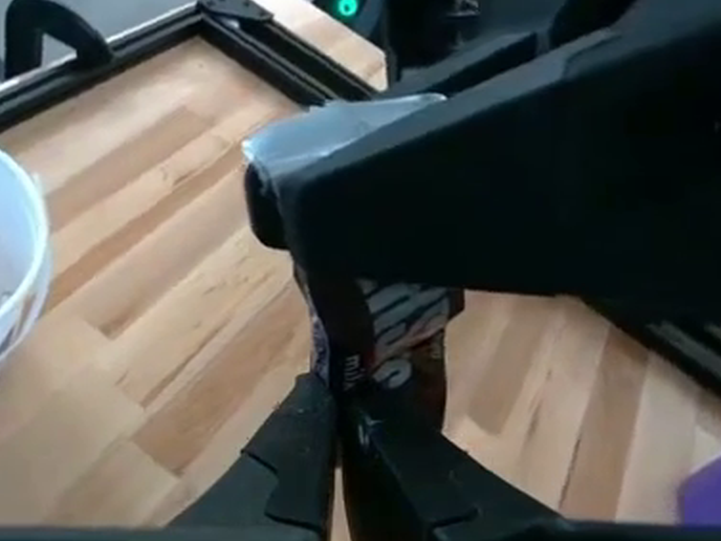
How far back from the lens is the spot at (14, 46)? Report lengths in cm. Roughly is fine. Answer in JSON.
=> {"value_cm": 53}
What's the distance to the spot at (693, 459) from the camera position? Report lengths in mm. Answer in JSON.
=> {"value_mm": 542}
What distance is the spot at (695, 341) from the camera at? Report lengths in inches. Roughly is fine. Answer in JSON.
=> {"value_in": 24}
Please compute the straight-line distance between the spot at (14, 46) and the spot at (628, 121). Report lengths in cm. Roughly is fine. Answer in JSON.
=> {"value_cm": 59}
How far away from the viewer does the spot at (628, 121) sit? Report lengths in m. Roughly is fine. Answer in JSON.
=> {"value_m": 0.08}
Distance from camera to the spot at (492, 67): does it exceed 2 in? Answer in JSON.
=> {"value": true}
